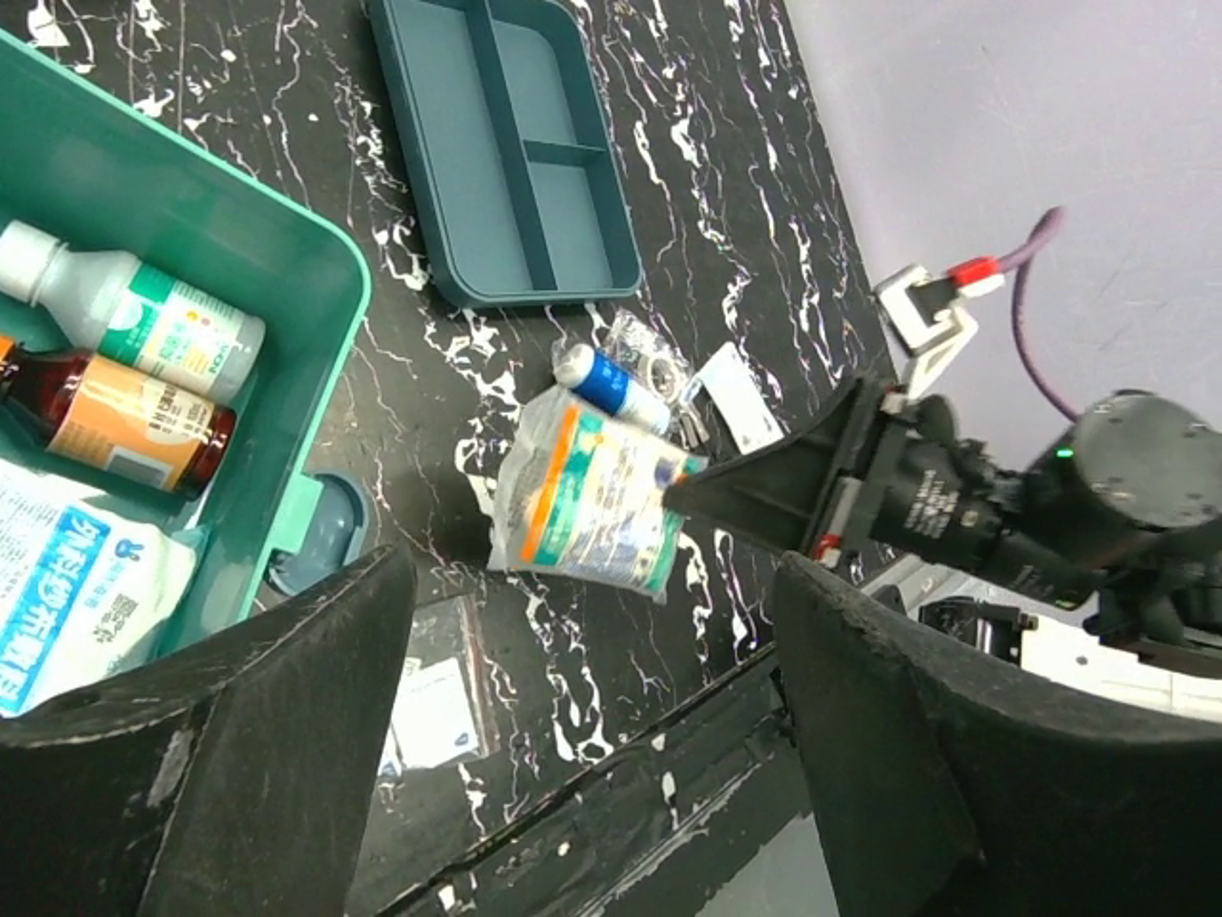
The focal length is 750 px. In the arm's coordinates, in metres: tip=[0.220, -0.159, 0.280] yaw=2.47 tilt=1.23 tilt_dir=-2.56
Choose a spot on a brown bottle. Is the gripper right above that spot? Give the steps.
Brown bottle: at (104, 415)
Spot straight below the gripper: (222, 608)
Offset right in the picture ≈ -0.063 m
Offset up in the picture ≈ 0.070 m
Picture right, in the arm's axes = (cos(yaw), sin(yaw)) = (cos(2.47), sin(2.47)) = (-0.783, 0.622)
Picture up, in the arm's axes = (-sin(yaw), cos(yaw)) = (-0.622, -0.783)
Move = offset right × picture right + offset up × picture up = -0.063 × (-0.783, 0.622) + 0.070 × (-0.622, -0.783) = (0.006, -0.094) m
New position = tip + move = (0.220, -0.159) + (0.006, -0.094) = (0.226, -0.253) m
Length of the move = √(0.006² + (-0.094)²) = 0.094 m
Lined up (within 0.02 m)? 0.094 ≥ 0.02, so no
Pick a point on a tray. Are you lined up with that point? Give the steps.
Tray: at (489, 81)
Spot straight below the gripper: (222, 608)
Offset right in the picture ≈ 0.118 m
Offset up in the picture ≈ 0.344 m
Picture right, in the arm's axes = (cos(yaw), sin(yaw)) = (cos(2.47), sin(2.47)) = (-0.783, 0.622)
Picture up, in the arm's axes = (-sin(yaw), cos(yaw)) = (-0.622, -0.783)
Move = offset right × picture right + offset up × picture up = 0.118 × (-0.783, 0.622) + 0.344 × (-0.622, -0.783) = (-0.306, -0.196) m
New position = tip + move = (0.220, -0.159) + (-0.306, -0.196) = (-0.086, -0.355) m
Length of the move = √((-0.306)² + (-0.196)²) = 0.363 m
Lined up (within 0.02 m)? 0.363 ≥ 0.02, so no
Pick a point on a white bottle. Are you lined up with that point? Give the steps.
White bottle: at (117, 306)
Spot straight below the gripper: (222, 608)
Offset right in the picture ≈ -0.065 m
Offset up in the picture ≈ 0.116 m
Picture right, in the arm's axes = (cos(yaw), sin(yaw)) = (cos(2.47), sin(2.47)) = (-0.783, 0.622)
Picture up, in the arm's axes = (-sin(yaw), cos(yaw)) = (-0.622, -0.783)
Move = offset right × picture right + offset up × picture up = -0.065 × (-0.783, 0.622) + 0.116 × (-0.622, -0.783) = (-0.021, -0.131) m
New position = tip + move = (0.220, -0.159) + (-0.021, -0.131) = (0.199, -0.290) m
Length of the move = √((-0.021)² + (-0.131)²) = 0.133 m
Lined up (within 0.02 m)? 0.133 ≥ 0.02, so no
